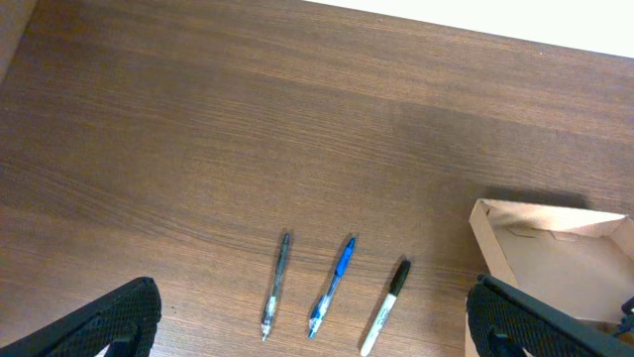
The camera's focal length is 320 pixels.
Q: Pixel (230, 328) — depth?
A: 43.0 centimeters from the camera.
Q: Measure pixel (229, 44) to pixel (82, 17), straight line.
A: approx 25.4 centimeters
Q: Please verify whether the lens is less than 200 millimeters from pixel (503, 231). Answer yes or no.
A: no
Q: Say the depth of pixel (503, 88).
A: It's 50.6 centimeters away.
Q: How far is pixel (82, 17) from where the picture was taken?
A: Looks like 53.1 centimeters.
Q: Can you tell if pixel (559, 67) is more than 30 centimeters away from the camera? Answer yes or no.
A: yes
